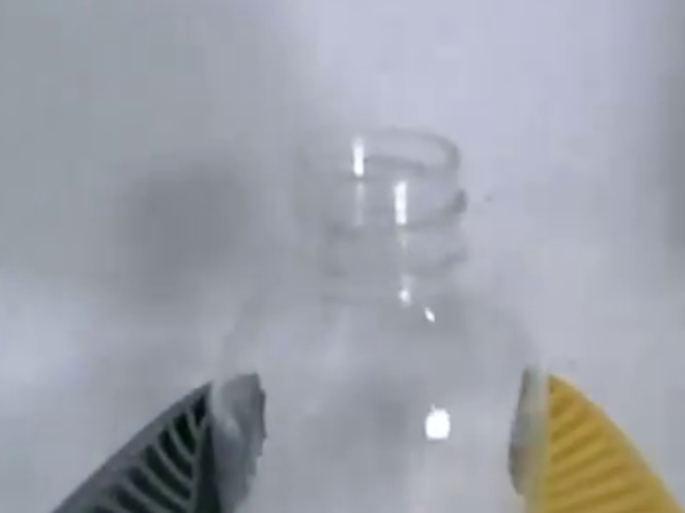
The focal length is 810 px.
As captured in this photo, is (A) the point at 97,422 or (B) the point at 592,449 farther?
(A) the point at 97,422

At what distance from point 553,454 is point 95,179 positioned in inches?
3.25

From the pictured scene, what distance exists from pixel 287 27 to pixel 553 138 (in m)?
0.046

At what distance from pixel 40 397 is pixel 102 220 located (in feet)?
0.116

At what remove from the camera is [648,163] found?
0.430 ft

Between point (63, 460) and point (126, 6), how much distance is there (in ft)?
0.264

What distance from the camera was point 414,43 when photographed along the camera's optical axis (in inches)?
4.95

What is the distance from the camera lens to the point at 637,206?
13.3 cm

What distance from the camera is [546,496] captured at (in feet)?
0.334

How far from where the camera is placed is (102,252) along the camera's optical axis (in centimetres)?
13.6

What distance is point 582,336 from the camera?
5.51 inches

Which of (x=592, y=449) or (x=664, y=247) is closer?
(x=592, y=449)

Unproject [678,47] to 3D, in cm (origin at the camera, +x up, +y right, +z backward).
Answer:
(3.2, 5.2, -12.6)

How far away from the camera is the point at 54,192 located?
0.436 ft

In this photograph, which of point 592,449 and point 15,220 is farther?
point 15,220

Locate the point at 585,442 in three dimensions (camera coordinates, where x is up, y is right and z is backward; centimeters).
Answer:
(-2.5, 3.3, -11.0)

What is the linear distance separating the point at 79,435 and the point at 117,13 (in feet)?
0.241

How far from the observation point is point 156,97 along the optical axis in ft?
0.421

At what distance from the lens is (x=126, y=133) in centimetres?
13.0

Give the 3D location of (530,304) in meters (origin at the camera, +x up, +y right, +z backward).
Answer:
(-0.008, 0.032, -0.138)
